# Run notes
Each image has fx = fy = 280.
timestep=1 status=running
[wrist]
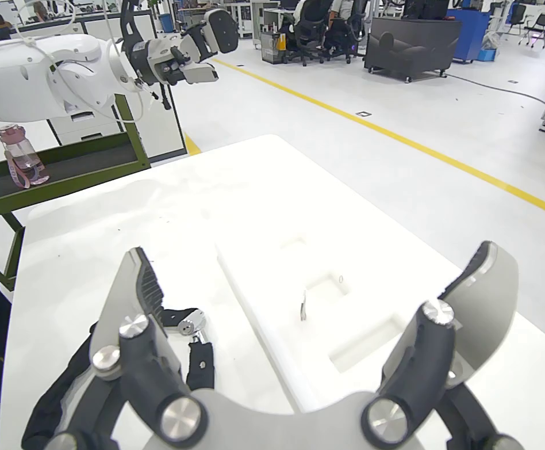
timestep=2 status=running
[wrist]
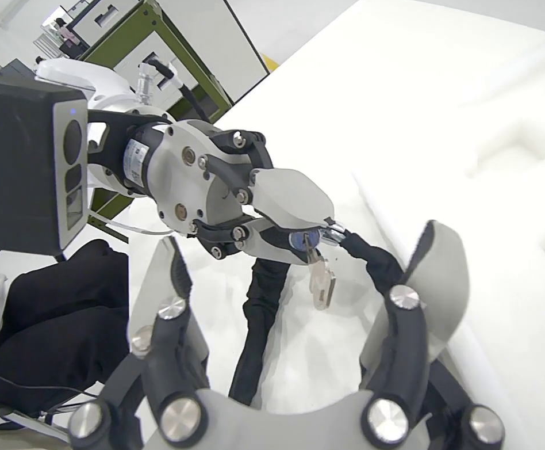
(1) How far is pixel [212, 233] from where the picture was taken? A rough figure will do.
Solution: 0.2 metres
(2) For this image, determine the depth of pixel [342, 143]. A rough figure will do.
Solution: 0.3 metres
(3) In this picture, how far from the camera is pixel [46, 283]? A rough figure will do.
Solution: 0.7 metres
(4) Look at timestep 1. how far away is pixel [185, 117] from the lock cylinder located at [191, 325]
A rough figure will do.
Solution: 2.5 metres
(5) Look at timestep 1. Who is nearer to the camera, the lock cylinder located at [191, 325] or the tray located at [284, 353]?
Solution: The tray
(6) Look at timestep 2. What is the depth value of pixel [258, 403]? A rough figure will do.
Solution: 0.2 metres
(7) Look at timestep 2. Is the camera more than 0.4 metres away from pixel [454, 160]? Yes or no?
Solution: No
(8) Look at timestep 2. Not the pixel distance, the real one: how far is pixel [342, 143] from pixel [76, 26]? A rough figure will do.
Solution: 1.5 metres
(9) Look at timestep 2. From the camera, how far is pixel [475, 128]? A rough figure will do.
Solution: 0.2 metres
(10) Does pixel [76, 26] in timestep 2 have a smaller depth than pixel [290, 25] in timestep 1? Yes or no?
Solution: Yes
